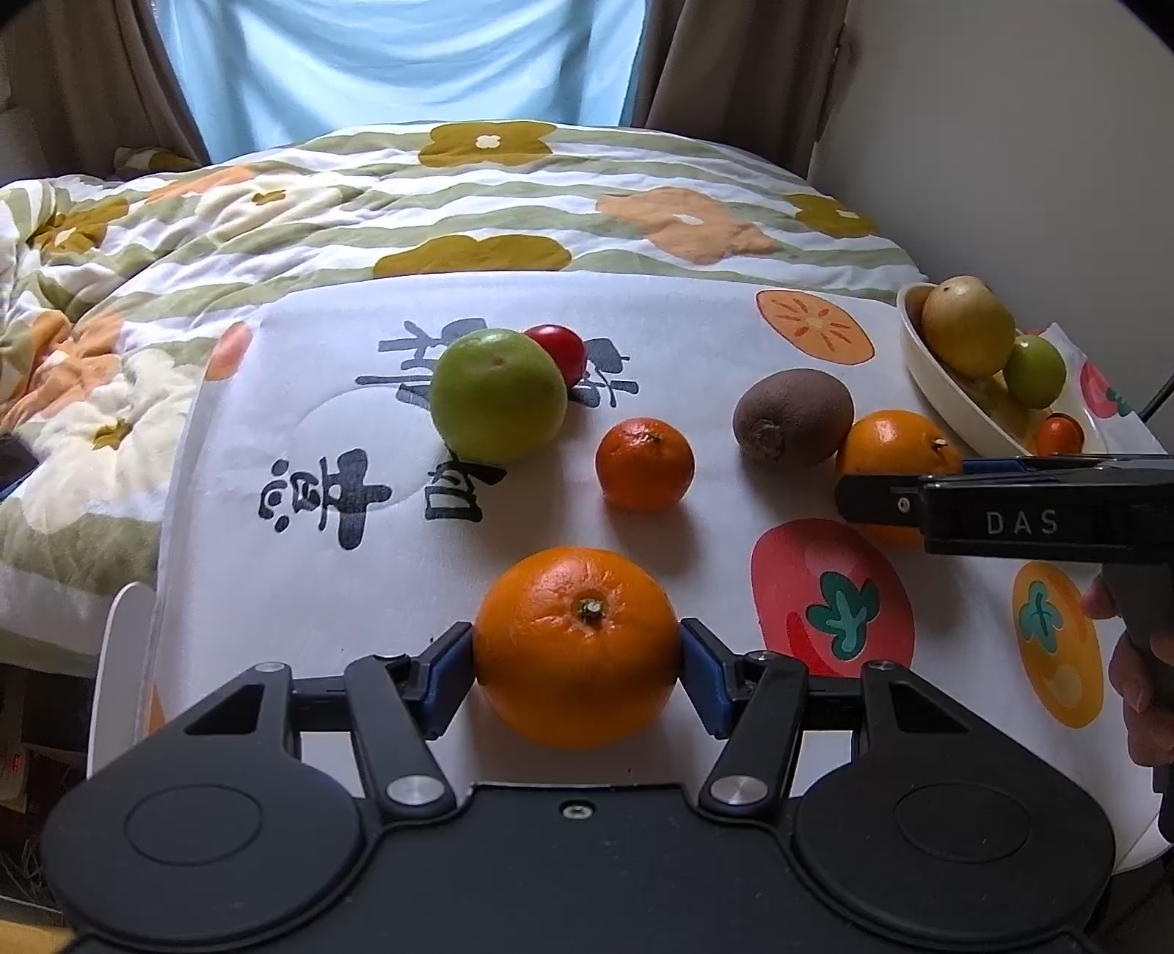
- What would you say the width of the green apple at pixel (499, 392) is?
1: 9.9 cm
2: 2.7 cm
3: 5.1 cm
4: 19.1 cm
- 3
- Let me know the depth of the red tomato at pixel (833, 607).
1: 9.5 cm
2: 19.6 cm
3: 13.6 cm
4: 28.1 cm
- 2
